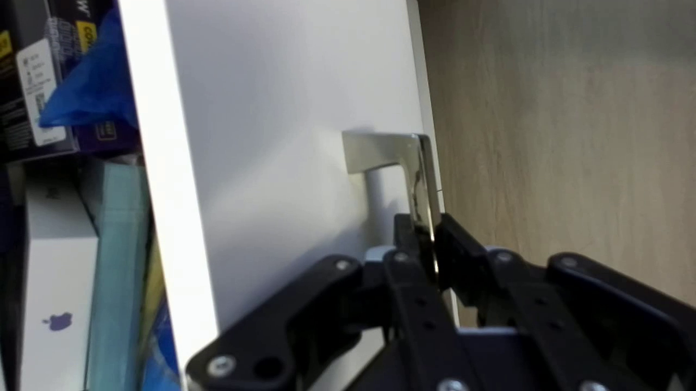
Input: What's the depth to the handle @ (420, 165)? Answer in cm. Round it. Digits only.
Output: 16
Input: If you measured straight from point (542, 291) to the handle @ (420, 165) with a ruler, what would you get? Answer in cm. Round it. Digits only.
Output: 7
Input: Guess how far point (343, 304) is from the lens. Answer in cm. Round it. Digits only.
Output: 11
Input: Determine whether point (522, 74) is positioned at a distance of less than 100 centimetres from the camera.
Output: Yes
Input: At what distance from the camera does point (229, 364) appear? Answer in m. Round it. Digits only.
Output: 0.08
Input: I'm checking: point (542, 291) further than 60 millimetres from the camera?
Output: Yes
